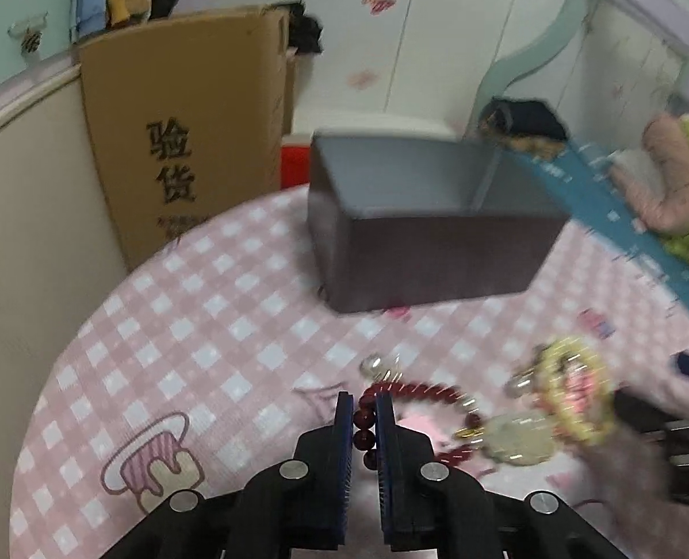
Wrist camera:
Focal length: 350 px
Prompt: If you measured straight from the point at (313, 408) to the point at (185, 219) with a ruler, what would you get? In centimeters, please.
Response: Just about 83.6 cm.

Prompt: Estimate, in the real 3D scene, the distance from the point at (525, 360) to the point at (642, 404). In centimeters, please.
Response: Around 7.8 cm.

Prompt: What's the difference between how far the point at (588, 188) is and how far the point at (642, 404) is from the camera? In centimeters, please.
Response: About 100.2 cm further away.

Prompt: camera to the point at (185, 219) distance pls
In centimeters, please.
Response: About 85.7 cm.

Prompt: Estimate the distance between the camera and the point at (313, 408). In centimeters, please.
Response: Its depth is about 15.8 cm.

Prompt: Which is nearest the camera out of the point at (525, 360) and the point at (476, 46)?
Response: Looks like the point at (525, 360).

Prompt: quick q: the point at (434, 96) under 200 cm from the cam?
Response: yes

